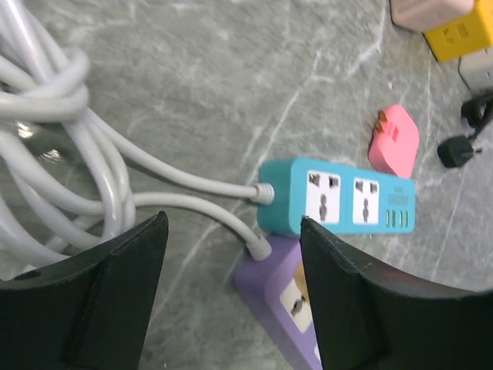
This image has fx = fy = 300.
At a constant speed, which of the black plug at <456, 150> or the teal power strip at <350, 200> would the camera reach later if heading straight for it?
the black plug
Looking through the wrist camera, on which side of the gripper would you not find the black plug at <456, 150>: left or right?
left
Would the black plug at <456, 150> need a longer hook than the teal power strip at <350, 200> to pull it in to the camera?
yes
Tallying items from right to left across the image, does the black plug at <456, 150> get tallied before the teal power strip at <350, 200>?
yes
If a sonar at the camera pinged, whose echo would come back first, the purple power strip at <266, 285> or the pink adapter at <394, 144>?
the purple power strip
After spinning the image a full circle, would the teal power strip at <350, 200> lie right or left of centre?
right
